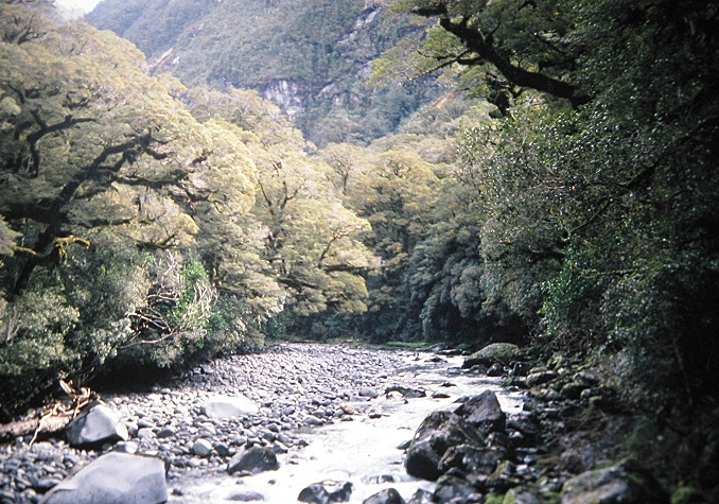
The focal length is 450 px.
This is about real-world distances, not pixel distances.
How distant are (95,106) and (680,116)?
1448 cm

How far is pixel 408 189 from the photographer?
114 feet

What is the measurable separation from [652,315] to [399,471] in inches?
187

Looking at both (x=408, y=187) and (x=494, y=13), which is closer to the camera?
(x=494, y=13)

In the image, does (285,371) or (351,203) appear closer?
(285,371)

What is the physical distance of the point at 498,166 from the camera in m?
11.9

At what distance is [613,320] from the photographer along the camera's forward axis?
6.88m

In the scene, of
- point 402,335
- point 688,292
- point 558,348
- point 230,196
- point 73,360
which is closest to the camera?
point 688,292

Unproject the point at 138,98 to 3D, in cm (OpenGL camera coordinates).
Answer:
(-694, 481, -1385)

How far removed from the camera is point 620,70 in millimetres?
7511

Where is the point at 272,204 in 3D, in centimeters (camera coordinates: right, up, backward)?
(-531, 287, -2686)

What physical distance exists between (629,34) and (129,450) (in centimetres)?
1153

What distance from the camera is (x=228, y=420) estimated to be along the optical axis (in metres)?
10.8

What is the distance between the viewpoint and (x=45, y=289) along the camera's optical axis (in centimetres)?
1084

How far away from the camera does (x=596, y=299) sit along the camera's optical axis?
31.5 feet

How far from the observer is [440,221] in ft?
101

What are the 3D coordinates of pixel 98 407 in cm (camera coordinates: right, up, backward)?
(-569, -339, -942)

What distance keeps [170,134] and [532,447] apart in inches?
508

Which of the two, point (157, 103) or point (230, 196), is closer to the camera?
point (157, 103)

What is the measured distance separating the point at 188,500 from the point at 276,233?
20.3 m

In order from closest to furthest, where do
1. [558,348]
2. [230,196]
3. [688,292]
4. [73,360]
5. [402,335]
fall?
1. [688,292]
2. [73,360]
3. [558,348]
4. [230,196]
5. [402,335]

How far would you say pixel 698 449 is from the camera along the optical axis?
4601 millimetres

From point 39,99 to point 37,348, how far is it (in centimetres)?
753
